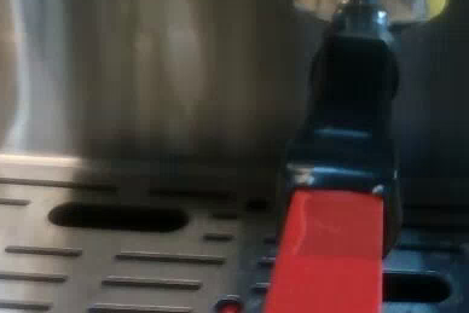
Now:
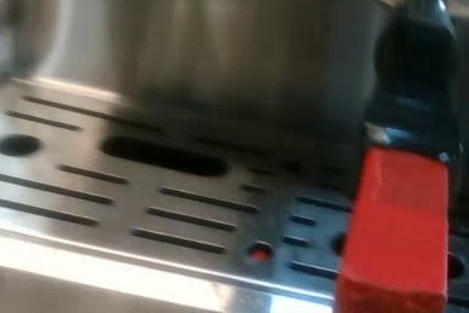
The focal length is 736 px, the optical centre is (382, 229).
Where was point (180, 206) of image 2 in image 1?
[139, 270]
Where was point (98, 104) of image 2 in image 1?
[49, 172]
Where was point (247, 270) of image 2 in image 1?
out of view
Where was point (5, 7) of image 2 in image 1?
out of view
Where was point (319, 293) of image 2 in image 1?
out of view
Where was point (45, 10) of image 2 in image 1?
out of view
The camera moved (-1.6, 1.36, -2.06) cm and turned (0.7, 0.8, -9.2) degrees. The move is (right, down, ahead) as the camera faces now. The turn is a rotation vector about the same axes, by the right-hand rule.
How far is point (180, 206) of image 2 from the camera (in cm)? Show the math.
Same point in image 1: (139, 270)
Lens distortion: small
Without the rotation = (139, 270) rotated by (-0.7, -0.8, 9.2) degrees = (123, 239)
Parallax in x = 123 - 180 = -57 px
Pixels from centre = 123 - 382 = -259 px
Depth = (focal length * move right - pixels from centre * move ahead) / parallax = (736 * (-1.6) - (-259) * (-2.06)) / (-57) = (-1177.6 - 533.54) / (-57) = -1711.14 / (-57) = 30.0 cm
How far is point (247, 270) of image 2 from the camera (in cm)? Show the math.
Same point in image 1: out of view, so can't triangulate
Estimated depth ~ 28.1 cm
